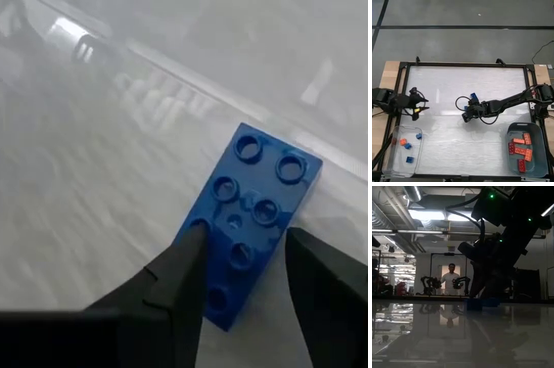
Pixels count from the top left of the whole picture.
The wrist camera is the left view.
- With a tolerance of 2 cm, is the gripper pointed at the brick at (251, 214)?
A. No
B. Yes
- B. Yes
